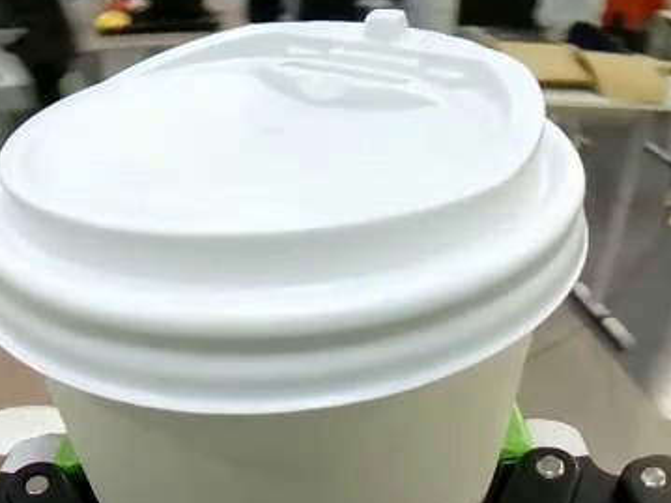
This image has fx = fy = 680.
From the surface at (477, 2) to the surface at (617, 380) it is 16 ft.
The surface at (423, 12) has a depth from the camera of 15 ft.
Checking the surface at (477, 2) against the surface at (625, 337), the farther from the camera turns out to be the surface at (477, 2).
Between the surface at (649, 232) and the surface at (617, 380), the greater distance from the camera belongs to the surface at (649, 232).
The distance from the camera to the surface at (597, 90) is 6 ft.
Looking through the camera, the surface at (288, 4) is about 14 ft away.
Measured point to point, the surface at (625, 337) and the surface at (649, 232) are 3 ft apart.
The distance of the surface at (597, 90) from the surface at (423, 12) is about 10 ft.
